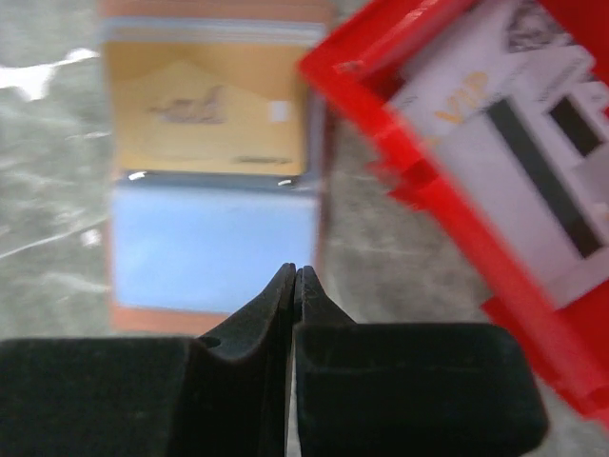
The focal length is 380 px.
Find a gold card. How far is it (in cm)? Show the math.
Position in the image: (214, 107)
Endpoints: (113, 107), (306, 108)
Span in pixels = √((306 - 113)² + (108 - 107)²) = 193 px
Real span ≈ 8.4 cm
Depth = focal length · real span / span in pixels = 380 · 8.4 / 193 = 16.5 cm
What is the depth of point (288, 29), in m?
0.163
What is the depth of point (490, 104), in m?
0.172
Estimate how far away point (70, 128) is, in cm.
18.1
